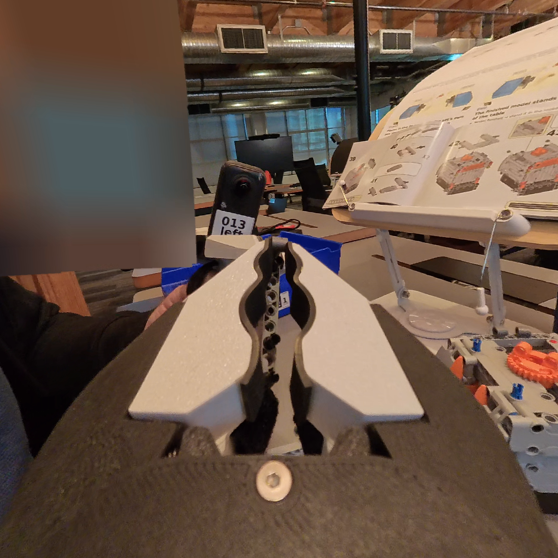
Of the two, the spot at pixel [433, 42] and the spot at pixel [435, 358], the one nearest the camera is the spot at pixel [435, 358].
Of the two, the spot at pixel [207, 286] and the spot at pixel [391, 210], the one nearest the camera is the spot at pixel [207, 286].
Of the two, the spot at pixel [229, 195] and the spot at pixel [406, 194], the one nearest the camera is the spot at pixel [229, 195].
